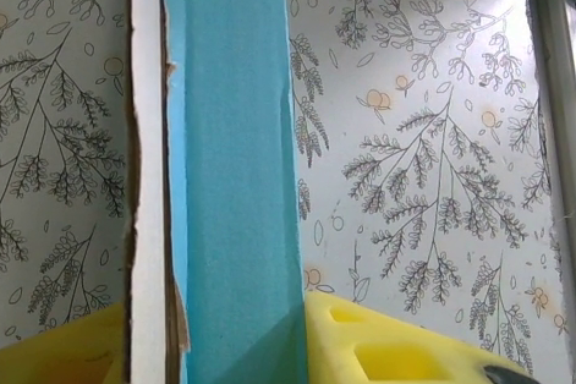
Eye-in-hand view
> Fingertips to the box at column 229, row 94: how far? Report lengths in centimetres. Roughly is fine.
4
